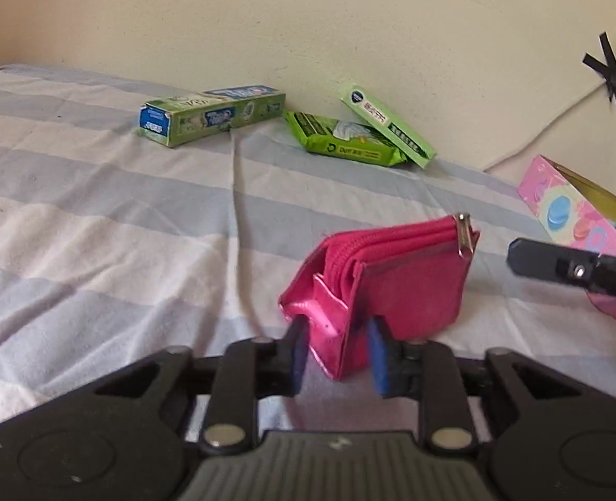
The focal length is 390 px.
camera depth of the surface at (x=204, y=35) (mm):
408
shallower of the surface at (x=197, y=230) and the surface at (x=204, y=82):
surface at (x=197, y=230)
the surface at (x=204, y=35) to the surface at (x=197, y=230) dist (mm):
311
